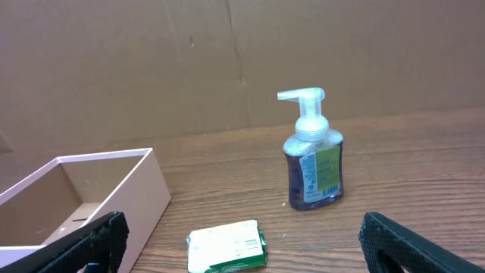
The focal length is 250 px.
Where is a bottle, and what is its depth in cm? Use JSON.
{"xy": [314, 146], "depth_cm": 31.0}
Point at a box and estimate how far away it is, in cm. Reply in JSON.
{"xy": [85, 186], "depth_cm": 44.8}
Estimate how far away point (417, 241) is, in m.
0.068
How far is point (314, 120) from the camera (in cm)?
30.2
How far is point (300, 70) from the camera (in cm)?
56.3
